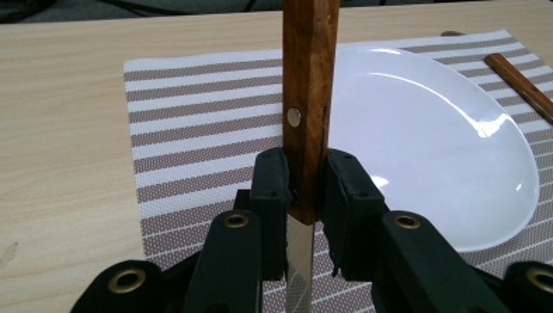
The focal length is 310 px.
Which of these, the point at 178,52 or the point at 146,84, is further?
the point at 178,52

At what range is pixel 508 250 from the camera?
8.23 inches

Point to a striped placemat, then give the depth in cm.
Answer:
[192, 132], 23.1 cm

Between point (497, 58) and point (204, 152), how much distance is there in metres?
0.33

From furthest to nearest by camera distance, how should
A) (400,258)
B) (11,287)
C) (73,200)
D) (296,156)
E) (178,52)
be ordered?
(178,52), (73,200), (11,287), (296,156), (400,258)

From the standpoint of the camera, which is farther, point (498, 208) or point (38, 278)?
point (498, 208)

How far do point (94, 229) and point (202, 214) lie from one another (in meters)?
0.06

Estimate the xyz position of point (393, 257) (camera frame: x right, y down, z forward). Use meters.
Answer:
(0.025, 0.022, 0.064)

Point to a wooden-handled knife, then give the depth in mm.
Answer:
(308, 97), 86 mm

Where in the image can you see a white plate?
(431,132)

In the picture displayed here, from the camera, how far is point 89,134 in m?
0.22

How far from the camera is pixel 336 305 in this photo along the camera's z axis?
175mm

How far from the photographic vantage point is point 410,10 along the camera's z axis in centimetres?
38.7

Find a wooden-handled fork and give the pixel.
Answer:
(529, 97)

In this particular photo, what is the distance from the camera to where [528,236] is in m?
0.22

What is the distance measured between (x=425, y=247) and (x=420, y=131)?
0.22m

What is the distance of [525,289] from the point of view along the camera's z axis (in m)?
0.05

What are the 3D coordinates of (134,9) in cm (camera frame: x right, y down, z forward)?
(-63.3, -65.5, 135.9)

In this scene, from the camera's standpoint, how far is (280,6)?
1510 mm

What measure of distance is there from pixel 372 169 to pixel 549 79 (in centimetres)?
27.5

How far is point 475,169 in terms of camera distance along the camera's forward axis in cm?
24.1
